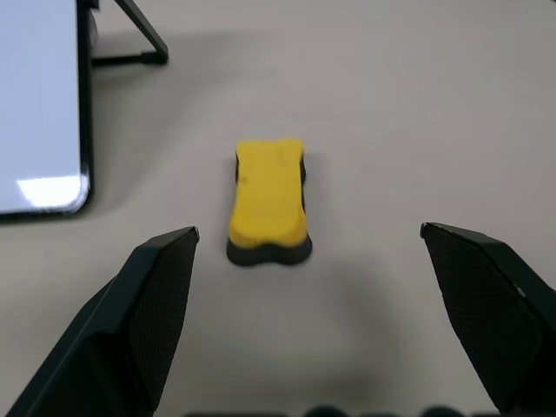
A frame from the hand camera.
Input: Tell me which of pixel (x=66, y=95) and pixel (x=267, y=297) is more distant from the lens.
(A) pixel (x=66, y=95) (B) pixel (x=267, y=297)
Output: A
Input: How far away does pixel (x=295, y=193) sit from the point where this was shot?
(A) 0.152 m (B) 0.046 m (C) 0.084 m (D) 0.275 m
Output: A
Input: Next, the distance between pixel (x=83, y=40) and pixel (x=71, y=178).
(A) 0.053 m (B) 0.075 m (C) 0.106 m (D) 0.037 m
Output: B
